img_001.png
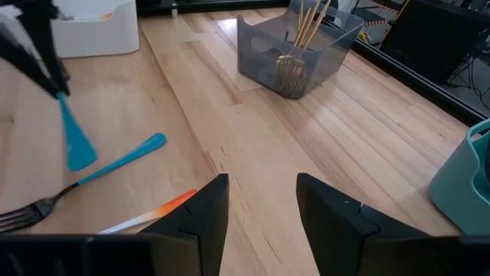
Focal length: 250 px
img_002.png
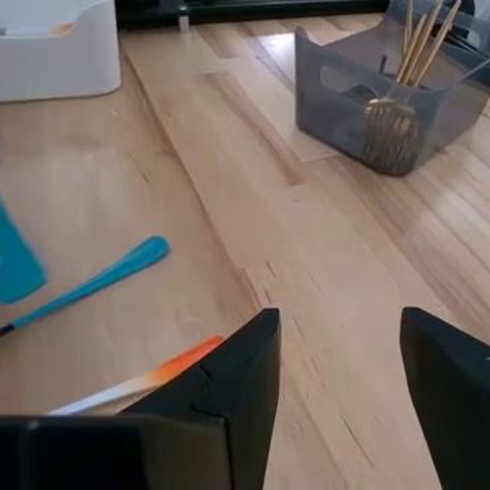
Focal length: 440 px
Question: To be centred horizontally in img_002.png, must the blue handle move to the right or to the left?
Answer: right

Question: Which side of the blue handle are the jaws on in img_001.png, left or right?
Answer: right

